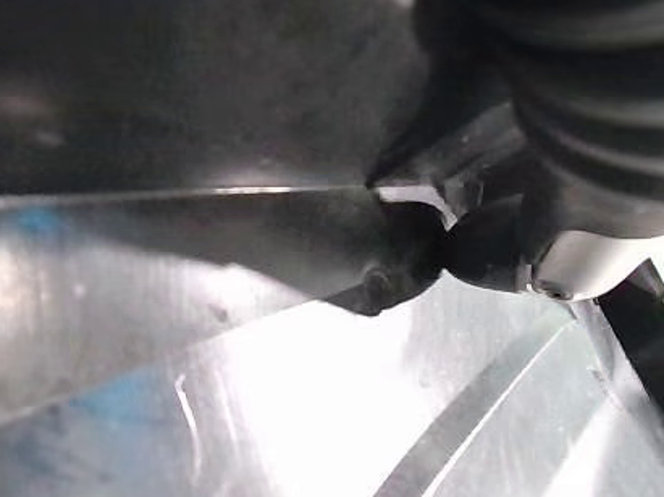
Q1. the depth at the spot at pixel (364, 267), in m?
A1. 0.090

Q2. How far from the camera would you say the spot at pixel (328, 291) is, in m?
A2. 0.083

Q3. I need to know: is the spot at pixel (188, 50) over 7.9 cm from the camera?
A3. No.

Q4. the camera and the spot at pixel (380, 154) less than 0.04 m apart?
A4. No.

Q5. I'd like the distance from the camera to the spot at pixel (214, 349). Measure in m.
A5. 0.066

